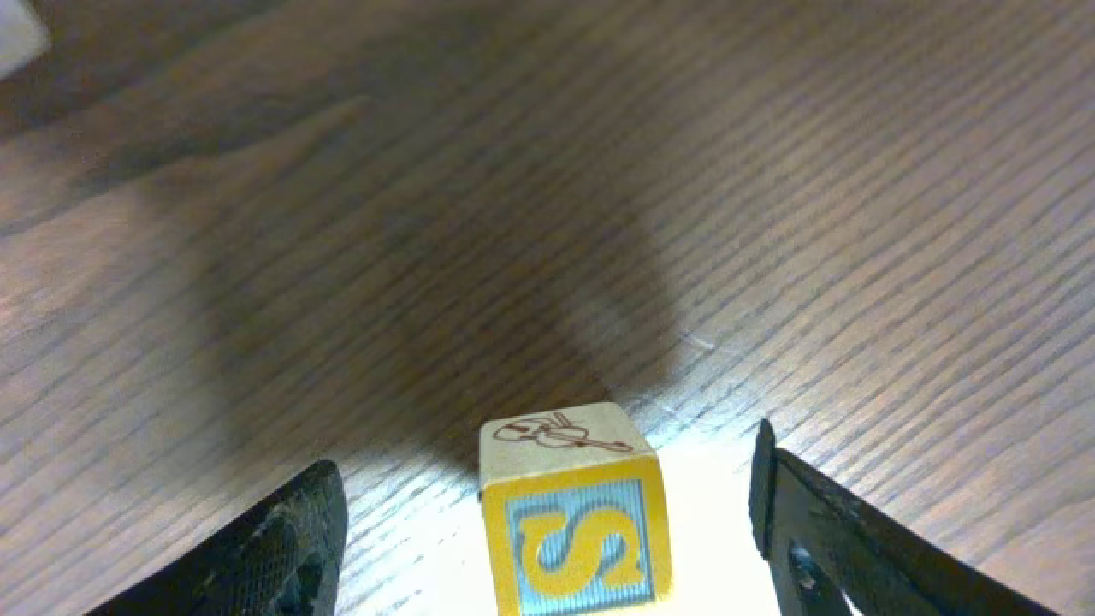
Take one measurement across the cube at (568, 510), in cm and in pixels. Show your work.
Actual size ≈ 2.8 cm
Opposite edges: (486, 521), (665, 498)
Apparent size = sqrt((665 - 486)^2 + (521 - 498)^2) = 180 px
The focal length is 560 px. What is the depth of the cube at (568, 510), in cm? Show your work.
Distance = focal length * actual size / apparent size = 560 * 2.8 / 180 = 8.7 cm
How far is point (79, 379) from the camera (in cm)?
11.0
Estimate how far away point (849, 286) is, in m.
0.124
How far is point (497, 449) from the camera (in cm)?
9.8
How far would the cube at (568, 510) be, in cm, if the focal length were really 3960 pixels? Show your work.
Distance = focal length * actual size / apparent size = 3960 * 2.8 / 180 = 61.6 cm
